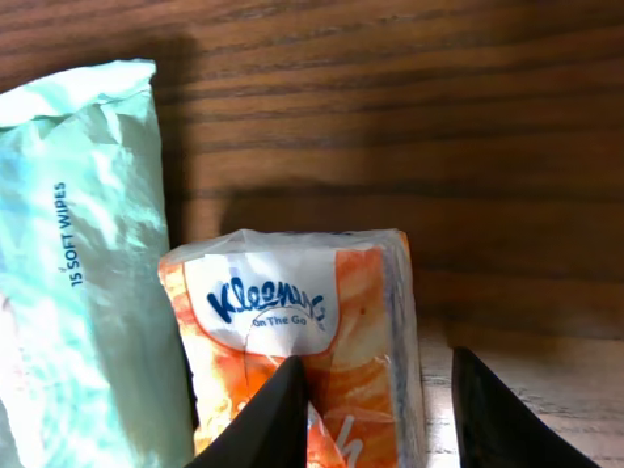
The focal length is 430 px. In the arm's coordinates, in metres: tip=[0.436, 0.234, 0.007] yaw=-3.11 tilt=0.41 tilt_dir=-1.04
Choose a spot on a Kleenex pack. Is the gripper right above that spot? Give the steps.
Kleenex pack: pixel (295, 315)
Where the gripper would land: (367, 390)
Error right in the image ≈ -0.012 m
Error up in the image ≈ 0.019 m
Image right, in the arm's axes = (cos(yaw), sin(yaw)) = (cos(-3.11), sin(-3.11)) = (-1.000, -0.032)
Image up, in the arm's axes = (-sin(yaw), cos(yaw)) = (0.032, -1.000)
Move = error right × image right + error up × image up = -0.012 × (-1.000, -0.032) + 0.019 × (0.032, -1.000) = (0.013, -0.019) m
Goal = tip + move = (0.436, 0.234) + (0.013, -0.019) = (0.449, 0.215) m
Distance to move = √(0.013² + (-0.019)²) = 0.023 m
Lined up (within 0.02 m)? 0.023 ≥ 0.02, so no
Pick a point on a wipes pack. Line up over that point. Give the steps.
Wipes pack: pixel (59, 236)
Where the gripper would land: (367, 390)
Error right in the image ≈ -0.061 m
Error up in the image ≈ 0.035 m
Image right, in the arm's axes = (cos(yaw), sin(yaw)) = (cos(-3.11), sin(-3.11)) = (-1.000, -0.032)
Image up, in the arm's axes = (-sin(yaw), cos(yaw)) = (0.032, -1.000)
Move = error right × image right + error up × image up = -0.061 × (-1.000, -0.032) + 0.035 × (0.032, -1.000) = (0.062, -0.033) m
Goal = tip + move = (0.436, 0.234) + (0.062, -0.033) = (0.498, 0.201) m
Distance to move = √(0.062² + (-0.033)²) = 0.070 m
Lined up before moving (within 0.02 m)? 0.070 ≥ 0.02, so no
